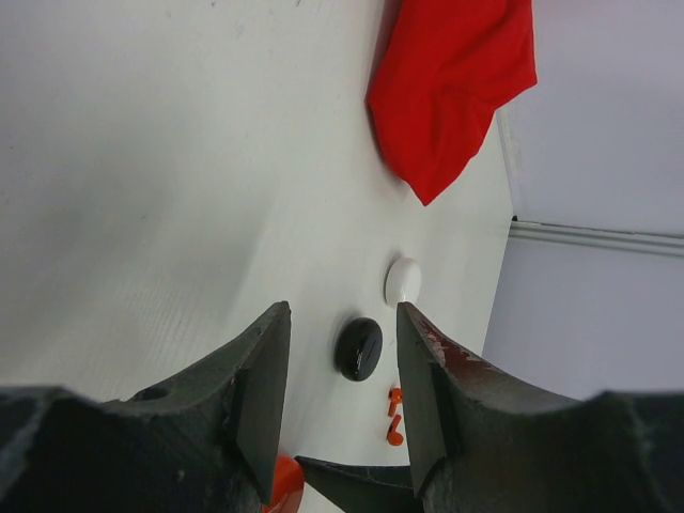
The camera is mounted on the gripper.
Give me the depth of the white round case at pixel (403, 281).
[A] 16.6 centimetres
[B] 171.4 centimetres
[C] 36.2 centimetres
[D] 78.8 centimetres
[C] 36.2 centimetres
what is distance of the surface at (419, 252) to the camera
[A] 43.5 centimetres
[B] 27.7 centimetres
[A] 43.5 centimetres
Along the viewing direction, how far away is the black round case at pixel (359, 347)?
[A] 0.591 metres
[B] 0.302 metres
[B] 0.302 metres
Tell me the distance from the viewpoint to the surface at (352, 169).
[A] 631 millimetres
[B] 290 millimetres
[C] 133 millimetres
[B] 290 millimetres
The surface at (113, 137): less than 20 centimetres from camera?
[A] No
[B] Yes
[B] Yes
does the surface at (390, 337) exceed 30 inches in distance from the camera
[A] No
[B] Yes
[A] No
